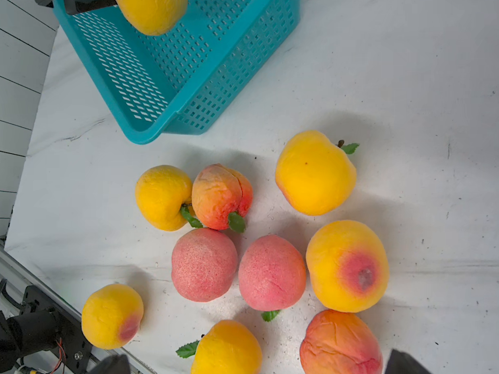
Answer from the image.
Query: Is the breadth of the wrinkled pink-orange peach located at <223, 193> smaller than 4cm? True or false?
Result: false
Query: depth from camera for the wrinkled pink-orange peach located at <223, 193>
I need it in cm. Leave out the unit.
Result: 29.1
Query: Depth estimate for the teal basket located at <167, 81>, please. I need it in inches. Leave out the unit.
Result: 16.0
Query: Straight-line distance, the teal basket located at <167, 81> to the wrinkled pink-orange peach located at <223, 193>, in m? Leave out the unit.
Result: 0.225
